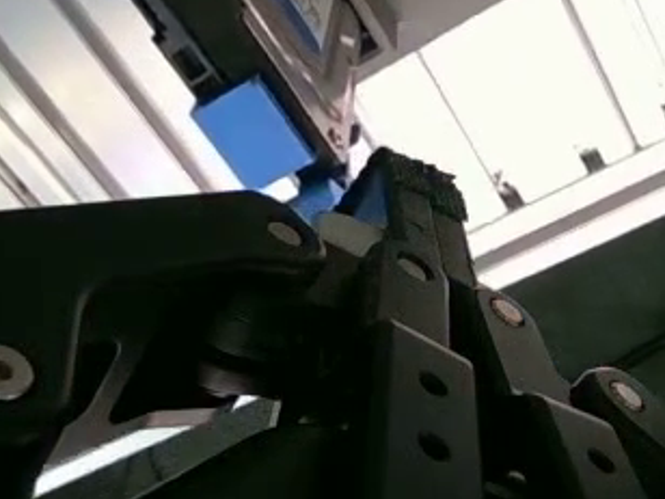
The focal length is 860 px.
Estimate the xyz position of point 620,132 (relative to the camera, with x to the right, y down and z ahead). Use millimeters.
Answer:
(128, -52, 377)

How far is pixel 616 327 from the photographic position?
143.6 centimetres

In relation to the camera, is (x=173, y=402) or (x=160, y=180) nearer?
(x=173, y=402)

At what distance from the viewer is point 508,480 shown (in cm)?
9.7

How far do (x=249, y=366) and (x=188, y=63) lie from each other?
120mm

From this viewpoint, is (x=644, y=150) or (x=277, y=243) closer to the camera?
(x=277, y=243)

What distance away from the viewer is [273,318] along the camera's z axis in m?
0.109

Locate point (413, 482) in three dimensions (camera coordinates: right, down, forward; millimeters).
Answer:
(7, 21, 77)

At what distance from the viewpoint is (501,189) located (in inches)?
15.62

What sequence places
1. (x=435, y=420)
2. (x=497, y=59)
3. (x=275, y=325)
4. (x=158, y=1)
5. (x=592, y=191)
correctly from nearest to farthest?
1. (x=435, y=420)
2. (x=275, y=325)
3. (x=158, y=1)
4. (x=497, y=59)
5. (x=592, y=191)

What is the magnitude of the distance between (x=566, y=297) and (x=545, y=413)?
1366 millimetres

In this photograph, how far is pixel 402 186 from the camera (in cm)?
15.2

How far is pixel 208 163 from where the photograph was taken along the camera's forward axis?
39.9 centimetres

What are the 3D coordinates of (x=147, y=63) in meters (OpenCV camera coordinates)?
(-0.080, -0.081, 0.375)

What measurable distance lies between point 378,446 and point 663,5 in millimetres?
320

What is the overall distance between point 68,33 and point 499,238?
0.216 metres

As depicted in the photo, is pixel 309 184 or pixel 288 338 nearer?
pixel 288 338

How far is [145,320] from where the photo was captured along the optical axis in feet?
0.321

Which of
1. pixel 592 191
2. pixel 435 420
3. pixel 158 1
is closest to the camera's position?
pixel 435 420

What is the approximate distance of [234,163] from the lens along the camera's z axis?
0.218 m

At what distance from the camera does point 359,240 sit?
0.131 meters

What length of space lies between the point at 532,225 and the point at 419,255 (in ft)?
0.958
